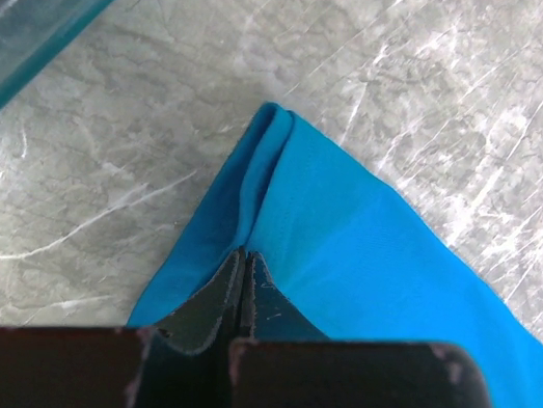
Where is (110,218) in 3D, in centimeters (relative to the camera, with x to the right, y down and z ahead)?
(-7.0, 0.6, 17.5)

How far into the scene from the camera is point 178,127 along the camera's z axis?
6.79 inches

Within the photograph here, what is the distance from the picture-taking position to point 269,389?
1.20 inches

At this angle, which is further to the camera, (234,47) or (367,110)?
(367,110)

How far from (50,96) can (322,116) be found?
0.118m

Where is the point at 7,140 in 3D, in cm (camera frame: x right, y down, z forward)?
(-9.8, -2.4, 14.8)

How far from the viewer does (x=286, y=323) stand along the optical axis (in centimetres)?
8.1

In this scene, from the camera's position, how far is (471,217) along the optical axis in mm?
276

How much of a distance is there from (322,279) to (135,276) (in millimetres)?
102

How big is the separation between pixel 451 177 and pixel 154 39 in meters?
0.189

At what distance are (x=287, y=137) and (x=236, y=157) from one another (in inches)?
1.02

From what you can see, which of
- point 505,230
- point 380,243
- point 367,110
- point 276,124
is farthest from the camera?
point 505,230

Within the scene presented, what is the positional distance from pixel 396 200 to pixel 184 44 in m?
0.143

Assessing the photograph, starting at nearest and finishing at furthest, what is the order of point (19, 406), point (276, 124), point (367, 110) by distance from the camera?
point (19, 406) < point (276, 124) < point (367, 110)

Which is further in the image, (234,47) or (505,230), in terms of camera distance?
(505,230)

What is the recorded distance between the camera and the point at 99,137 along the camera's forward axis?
161 millimetres

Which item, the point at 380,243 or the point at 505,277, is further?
the point at 505,277

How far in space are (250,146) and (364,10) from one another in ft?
0.268

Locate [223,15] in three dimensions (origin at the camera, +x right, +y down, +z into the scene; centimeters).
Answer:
(-1.9, -7.6, 16.3)

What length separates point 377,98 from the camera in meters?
0.208

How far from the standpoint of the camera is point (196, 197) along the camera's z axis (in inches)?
7.41

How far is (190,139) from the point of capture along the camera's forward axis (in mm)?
177

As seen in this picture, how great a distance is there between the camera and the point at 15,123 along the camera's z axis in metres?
0.147
